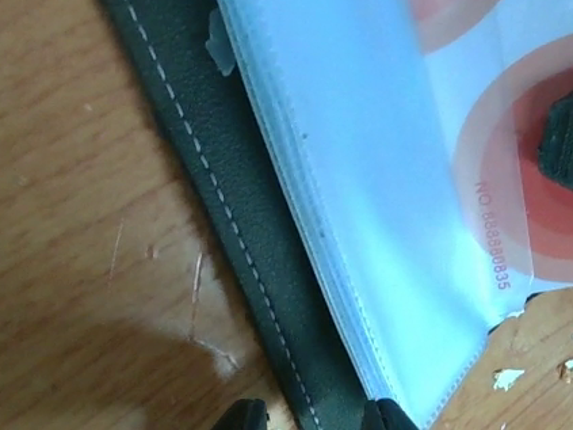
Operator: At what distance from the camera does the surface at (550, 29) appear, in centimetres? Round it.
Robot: 10 centimetres, roughly.
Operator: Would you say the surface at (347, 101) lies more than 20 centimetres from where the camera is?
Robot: No
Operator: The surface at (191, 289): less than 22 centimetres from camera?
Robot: Yes
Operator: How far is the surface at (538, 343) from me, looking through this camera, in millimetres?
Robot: The surface at (538, 343) sits about 145 millimetres away.
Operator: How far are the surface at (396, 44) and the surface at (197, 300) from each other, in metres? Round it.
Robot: That's roughly 0.06 metres.
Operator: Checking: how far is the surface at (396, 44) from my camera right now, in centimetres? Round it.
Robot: About 10 centimetres from the camera.
